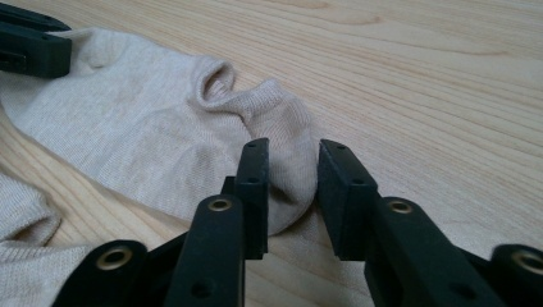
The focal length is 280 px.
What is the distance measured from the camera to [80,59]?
15.6 centimetres

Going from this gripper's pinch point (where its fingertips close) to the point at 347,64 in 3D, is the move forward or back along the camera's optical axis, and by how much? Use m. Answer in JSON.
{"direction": "forward", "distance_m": 0.032}

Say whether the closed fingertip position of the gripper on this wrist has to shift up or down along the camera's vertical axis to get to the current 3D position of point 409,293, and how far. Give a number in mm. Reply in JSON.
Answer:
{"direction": "down", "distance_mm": 18}

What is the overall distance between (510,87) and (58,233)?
20.9cm

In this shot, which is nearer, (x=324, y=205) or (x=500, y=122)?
(x=324, y=205)

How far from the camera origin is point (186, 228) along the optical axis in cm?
9.8

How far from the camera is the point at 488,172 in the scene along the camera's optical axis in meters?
0.109

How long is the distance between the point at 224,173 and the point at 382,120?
0.245 feet

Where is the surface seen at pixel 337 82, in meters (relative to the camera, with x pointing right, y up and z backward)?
(0.034, 0.036, -0.139)

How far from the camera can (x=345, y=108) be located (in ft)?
0.429

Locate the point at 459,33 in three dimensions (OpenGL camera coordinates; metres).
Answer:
(0.101, 0.065, -0.148)

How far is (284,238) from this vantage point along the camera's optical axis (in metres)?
0.103

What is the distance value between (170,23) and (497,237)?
20.0 centimetres

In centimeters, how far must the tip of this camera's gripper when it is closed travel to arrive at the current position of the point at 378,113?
5.1

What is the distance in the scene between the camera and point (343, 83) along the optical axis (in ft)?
0.454

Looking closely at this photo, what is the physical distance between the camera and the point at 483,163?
111mm

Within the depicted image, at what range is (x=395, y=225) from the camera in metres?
0.063

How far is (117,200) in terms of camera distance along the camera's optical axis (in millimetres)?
119

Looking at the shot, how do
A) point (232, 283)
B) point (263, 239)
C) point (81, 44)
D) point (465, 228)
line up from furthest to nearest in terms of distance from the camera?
point (81, 44)
point (465, 228)
point (263, 239)
point (232, 283)

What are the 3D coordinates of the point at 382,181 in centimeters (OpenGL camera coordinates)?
(4.5, -1.1, -11.1)

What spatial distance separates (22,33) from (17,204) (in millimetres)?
84

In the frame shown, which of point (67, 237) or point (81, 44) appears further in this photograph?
point (81, 44)

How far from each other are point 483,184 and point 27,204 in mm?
185

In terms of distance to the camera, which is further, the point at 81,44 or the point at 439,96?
the point at 81,44

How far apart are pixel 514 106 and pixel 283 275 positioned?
0.407 feet

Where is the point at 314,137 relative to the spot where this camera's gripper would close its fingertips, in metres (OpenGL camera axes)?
(0.009, 0.015, -0.001)

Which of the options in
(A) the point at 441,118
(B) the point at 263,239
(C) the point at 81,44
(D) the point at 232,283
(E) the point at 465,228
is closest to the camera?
(D) the point at 232,283
